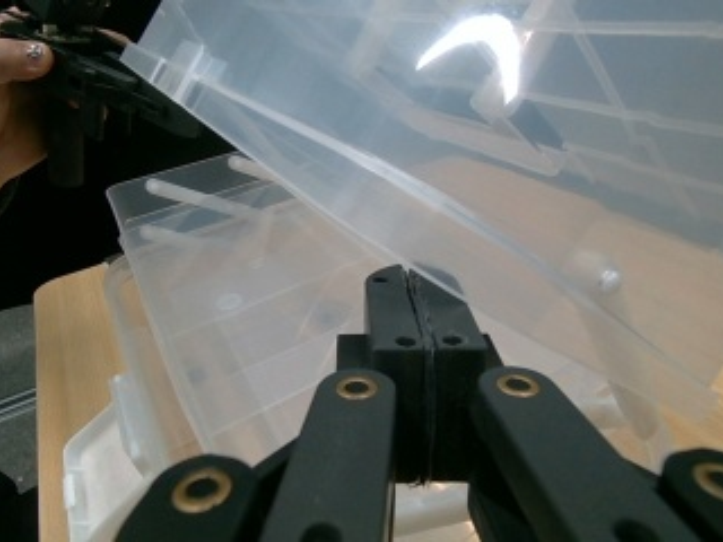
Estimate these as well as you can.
- Tell me which of point (152, 398) and point (64, 159) is more distant from the lens.
- point (64, 159)
- how far is point (489, 378) from point (12, 37) in real life
Use mm.
- ~359mm
- Check: point (82, 53) nearer than 100mm to camera? Return a boolean.
- false
- How far away from the viewer does point (306, 436) sit in mm?
- ~61mm
- Depth to point (489, 378), please. Use mm.
- ~73mm
- What's the depth of point (12, 37) in this frame in mm?
- ~297mm
